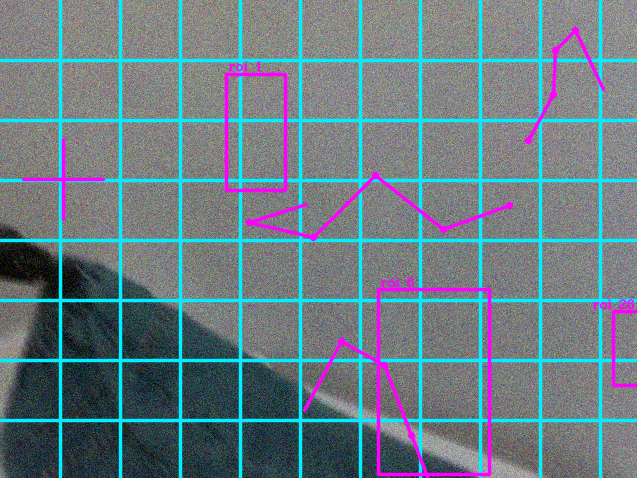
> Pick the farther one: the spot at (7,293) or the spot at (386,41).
The spot at (7,293)
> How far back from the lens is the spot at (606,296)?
40.1 cm
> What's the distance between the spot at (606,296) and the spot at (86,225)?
67.0 cm
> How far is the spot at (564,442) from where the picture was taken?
45.6 cm
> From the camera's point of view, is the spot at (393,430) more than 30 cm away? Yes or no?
Yes
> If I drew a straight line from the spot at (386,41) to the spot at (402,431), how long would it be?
32.0 cm
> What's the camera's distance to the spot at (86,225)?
82.9 cm
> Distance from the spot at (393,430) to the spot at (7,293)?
81.1 cm
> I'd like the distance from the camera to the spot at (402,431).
52.0 cm
